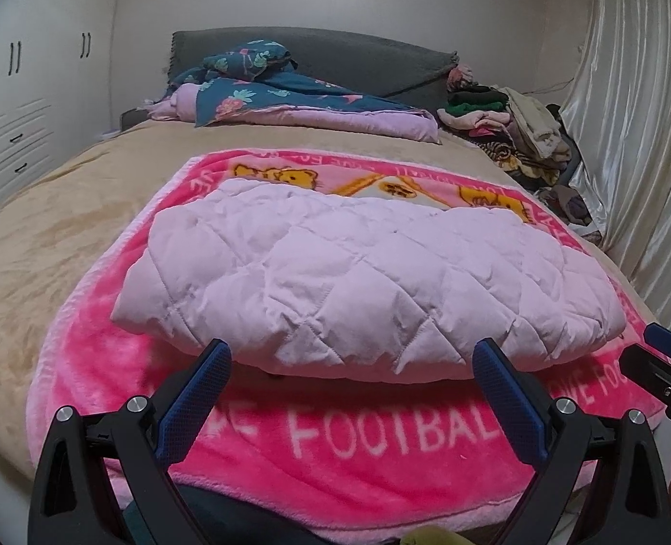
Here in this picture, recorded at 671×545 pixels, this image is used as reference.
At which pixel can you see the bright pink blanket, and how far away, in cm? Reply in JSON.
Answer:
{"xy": [399, 442], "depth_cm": 22.0}

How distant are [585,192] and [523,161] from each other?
0.480m

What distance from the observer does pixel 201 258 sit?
21.3cm

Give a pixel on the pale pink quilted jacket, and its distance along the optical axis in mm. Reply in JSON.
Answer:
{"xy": [365, 282], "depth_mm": 221}

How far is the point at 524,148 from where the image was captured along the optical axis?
1.512 metres

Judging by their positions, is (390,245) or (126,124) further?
(126,124)

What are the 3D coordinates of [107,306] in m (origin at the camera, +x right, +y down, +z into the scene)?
(-0.268, 0.042, 0.273)

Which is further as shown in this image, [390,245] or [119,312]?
[390,245]

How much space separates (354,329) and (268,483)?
134 mm

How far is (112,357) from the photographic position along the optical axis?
8.90 inches

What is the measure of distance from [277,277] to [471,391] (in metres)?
0.219

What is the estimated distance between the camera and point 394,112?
4.241 ft

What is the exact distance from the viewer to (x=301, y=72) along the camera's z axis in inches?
65.74

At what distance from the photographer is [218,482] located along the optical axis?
0.537 ft

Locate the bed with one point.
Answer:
(61, 224)

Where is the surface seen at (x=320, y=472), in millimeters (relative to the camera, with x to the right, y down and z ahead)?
(-13, 156, 193)

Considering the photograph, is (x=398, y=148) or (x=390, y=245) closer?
(x=390, y=245)

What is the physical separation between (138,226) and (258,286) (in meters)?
0.367

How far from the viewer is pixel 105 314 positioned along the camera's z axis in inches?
10.28

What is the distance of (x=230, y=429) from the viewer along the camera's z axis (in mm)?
206
